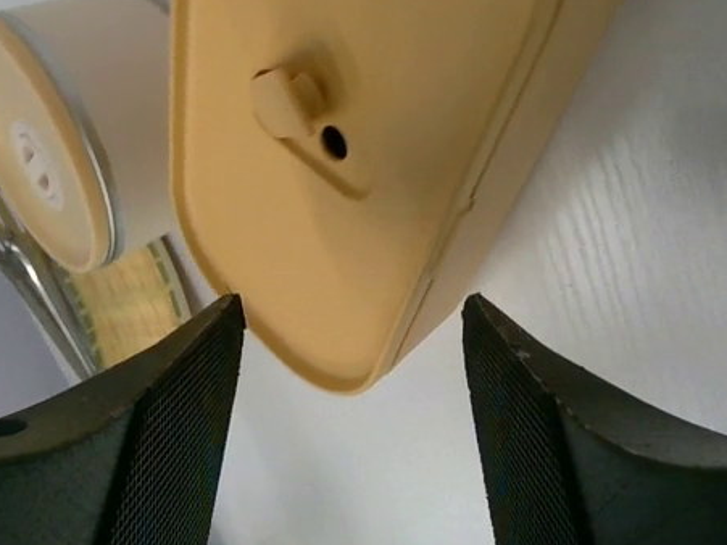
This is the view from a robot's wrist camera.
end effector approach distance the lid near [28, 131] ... 12 centimeters.
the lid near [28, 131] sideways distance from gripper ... 14 centimeters to the left.
